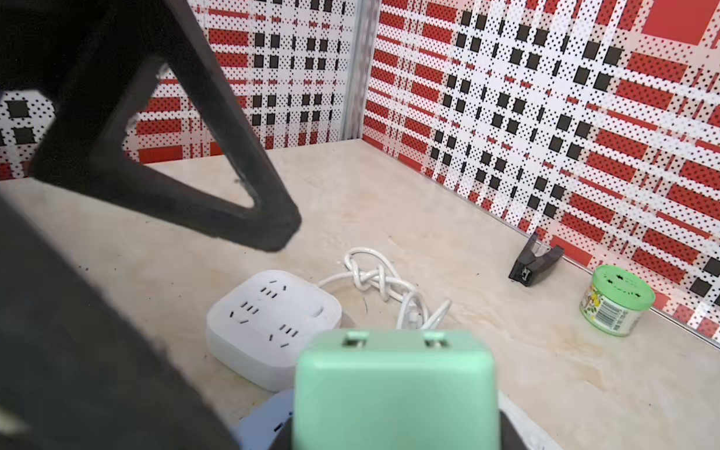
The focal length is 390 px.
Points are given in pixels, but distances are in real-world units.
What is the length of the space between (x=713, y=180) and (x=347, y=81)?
66.7 cm

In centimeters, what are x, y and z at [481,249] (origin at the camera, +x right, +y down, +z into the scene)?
(18.1, 3.3, 56.6)

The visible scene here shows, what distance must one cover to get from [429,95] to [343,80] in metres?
0.203

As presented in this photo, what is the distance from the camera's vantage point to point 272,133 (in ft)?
2.637

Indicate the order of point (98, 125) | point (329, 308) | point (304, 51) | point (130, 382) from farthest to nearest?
point (304, 51)
point (329, 308)
point (98, 125)
point (130, 382)

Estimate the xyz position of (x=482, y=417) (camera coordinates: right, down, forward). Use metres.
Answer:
(0.023, 0.033, 0.072)

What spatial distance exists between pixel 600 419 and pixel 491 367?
1.197ft

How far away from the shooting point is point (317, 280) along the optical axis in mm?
447

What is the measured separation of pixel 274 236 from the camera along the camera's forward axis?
129 mm

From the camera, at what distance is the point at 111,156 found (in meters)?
0.126

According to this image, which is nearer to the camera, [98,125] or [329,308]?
[98,125]

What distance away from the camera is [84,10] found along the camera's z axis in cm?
10.4

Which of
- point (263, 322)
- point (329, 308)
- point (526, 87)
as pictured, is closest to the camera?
point (263, 322)

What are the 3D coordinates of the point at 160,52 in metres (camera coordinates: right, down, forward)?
(-0.056, -0.045, 0.113)

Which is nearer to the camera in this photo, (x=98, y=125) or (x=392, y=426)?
(x=392, y=426)

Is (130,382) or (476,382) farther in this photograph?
(476,382)

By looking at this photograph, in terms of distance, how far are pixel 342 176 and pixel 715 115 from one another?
1.744ft

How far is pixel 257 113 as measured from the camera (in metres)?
0.762

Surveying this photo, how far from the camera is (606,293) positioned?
44.0cm

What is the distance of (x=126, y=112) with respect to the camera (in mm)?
121

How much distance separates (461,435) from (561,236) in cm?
65.9

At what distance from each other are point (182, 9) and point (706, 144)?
614 millimetres

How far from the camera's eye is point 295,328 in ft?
1.117
